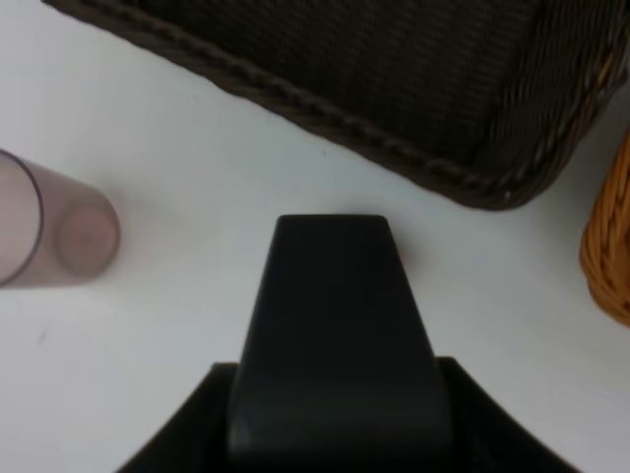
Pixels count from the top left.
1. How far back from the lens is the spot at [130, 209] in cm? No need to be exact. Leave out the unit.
38
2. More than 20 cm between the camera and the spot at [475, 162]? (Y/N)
Y.
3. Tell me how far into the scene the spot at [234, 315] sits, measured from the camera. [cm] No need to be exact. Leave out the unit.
36
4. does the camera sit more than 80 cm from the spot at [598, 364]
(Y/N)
N.
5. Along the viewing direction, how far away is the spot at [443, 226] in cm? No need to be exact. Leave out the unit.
36
